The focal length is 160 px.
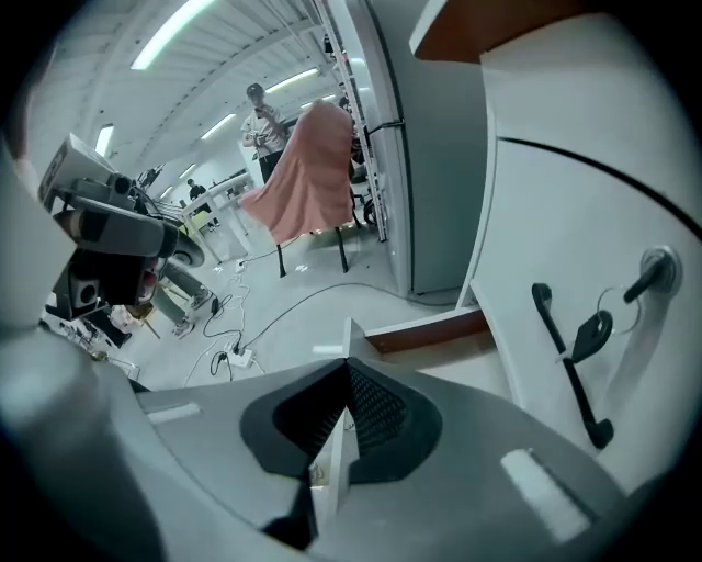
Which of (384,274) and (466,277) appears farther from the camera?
(384,274)

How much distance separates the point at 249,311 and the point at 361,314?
0.775 metres

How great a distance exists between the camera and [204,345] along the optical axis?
0.878 meters

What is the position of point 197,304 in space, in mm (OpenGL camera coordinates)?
(-1413, -233, -1200)

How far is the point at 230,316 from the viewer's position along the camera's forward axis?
3.366 feet

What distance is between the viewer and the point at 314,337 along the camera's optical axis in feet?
2.533

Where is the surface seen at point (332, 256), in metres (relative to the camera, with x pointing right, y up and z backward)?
(-0.136, 0.175, -1.238)

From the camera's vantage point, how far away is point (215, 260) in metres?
1.954

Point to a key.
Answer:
[647, 276]

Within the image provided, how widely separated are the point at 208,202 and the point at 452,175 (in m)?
2.019

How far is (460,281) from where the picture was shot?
2.314ft

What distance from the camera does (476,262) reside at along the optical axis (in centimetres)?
18.5

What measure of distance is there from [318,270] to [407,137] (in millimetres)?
944

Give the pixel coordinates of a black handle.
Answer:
(580,392)

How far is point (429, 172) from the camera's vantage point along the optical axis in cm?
39.5

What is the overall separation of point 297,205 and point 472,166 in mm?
793

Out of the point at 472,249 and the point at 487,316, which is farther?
the point at 472,249

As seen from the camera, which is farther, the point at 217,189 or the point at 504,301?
the point at 217,189

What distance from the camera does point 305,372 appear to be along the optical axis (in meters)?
0.082
